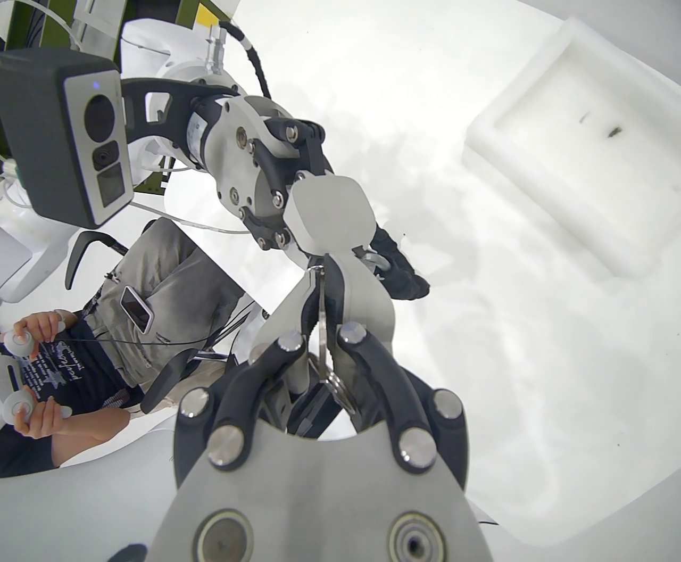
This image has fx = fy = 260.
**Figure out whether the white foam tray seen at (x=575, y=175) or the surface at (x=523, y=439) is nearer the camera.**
the white foam tray seen at (x=575, y=175)

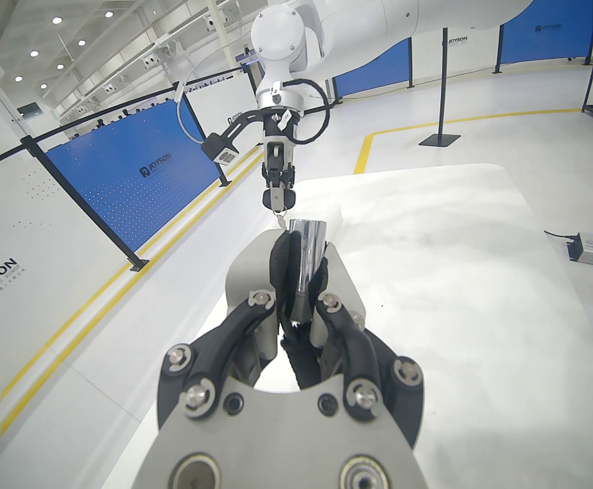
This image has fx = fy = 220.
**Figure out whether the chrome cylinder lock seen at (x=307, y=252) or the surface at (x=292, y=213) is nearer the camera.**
the chrome cylinder lock seen at (x=307, y=252)

